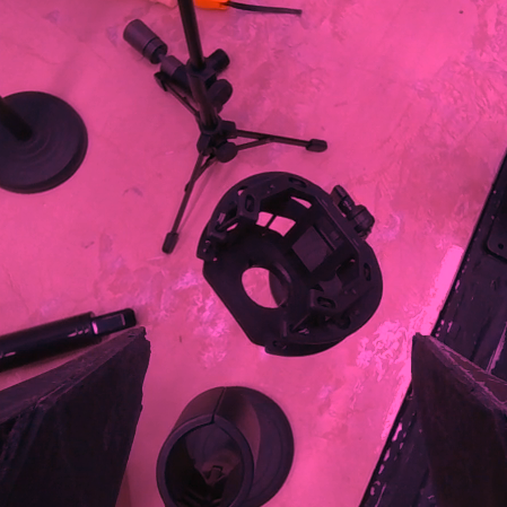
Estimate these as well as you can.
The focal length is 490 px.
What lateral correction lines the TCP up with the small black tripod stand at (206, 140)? Left 8.4 centimetres
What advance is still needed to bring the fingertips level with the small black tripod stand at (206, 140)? ~30.0 centimetres
